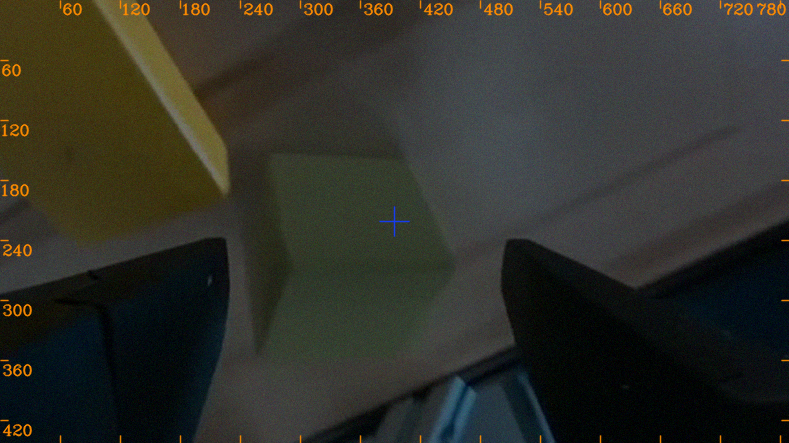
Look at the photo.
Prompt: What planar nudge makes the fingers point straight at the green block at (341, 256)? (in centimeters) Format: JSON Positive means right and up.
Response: {"right_cm": -0.6, "up_cm": 1.0}

